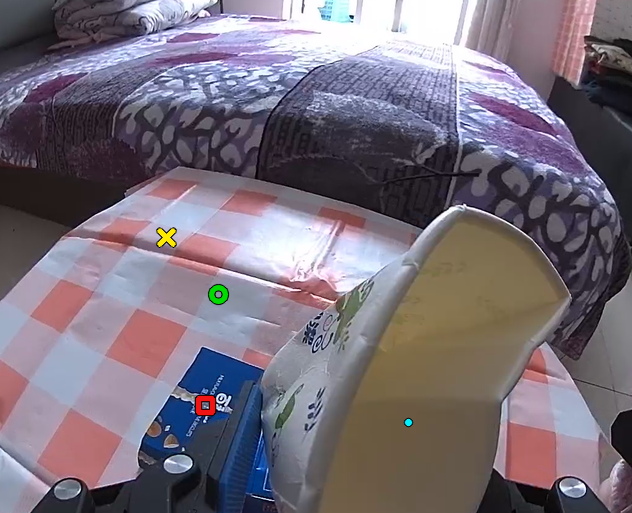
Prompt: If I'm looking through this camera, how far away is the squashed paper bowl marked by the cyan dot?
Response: The squashed paper bowl marked by the cyan dot sits about 6.2cm away.

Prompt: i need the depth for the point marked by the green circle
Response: Somewhere near 33.4cm.

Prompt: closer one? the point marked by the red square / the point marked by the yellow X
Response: The point marked by the red square is closer.

